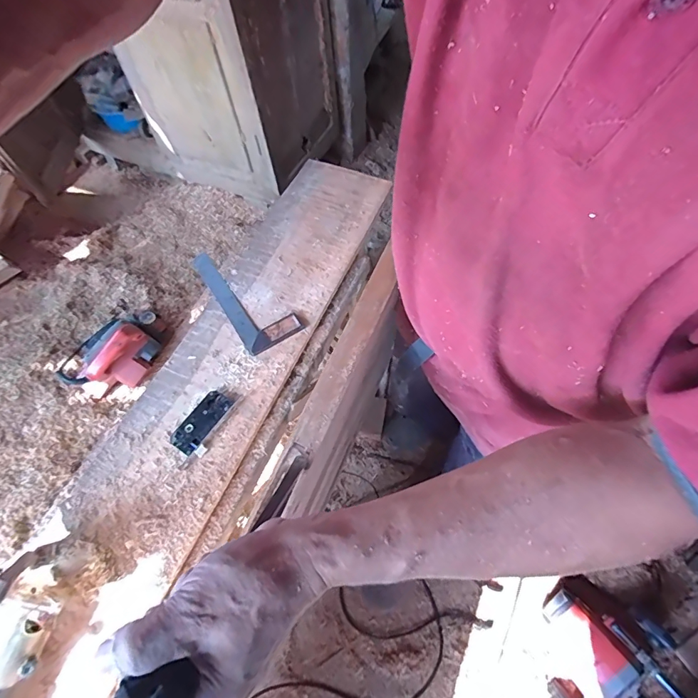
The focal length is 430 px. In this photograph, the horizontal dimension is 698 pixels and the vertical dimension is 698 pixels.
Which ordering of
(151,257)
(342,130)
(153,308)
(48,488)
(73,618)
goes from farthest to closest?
(342,130) → (151,257) → (153,308) → (48,488) → (73,618)

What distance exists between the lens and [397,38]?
2.274 metres

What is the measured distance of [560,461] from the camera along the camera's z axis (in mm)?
257

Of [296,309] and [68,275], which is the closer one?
[296,309]

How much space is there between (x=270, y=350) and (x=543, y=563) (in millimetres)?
699

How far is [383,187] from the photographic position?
3.498ft

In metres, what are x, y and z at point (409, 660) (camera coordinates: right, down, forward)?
(0.146, 0.755, 1.032)

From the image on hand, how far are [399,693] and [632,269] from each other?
1172mm

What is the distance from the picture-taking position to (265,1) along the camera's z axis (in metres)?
1.074

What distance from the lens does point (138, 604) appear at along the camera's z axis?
0.664 meters

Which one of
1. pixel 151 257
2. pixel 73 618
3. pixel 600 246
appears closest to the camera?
pixel 600 246

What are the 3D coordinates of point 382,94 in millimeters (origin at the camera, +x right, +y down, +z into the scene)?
(186, -1400, 2341)

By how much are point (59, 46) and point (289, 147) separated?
54.30 inches

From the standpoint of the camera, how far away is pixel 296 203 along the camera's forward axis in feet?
3.514

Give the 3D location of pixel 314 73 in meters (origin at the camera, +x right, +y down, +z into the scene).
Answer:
(-0.116, -0.924, 1.430)

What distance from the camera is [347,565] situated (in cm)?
23.7

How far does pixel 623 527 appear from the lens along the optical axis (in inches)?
9.05

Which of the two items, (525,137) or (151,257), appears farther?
(151,257)

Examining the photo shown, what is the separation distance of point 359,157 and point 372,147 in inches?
4.29

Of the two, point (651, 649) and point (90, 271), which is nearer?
point (651, 649)

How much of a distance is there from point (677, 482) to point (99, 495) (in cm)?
82.4

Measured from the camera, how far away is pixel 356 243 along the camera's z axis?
3.299 feet

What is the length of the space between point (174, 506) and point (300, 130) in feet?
4.243
